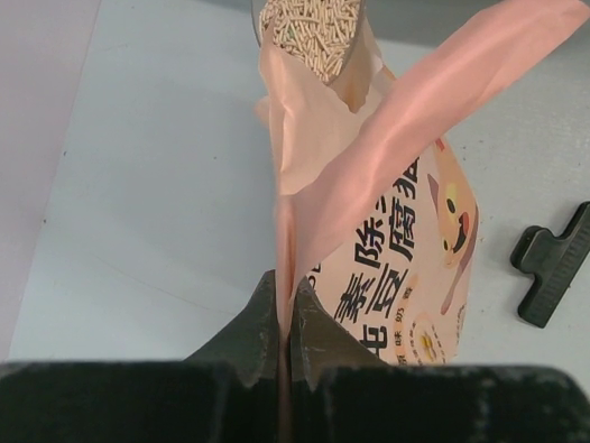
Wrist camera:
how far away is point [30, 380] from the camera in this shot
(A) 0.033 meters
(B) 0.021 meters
A
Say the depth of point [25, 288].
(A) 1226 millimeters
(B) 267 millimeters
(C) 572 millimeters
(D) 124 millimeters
C
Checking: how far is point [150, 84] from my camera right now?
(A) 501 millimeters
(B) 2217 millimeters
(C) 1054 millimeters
A
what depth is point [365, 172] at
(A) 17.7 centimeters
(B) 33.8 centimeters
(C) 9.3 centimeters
C
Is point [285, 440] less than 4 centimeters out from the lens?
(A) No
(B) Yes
A
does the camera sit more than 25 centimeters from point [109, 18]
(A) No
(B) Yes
B
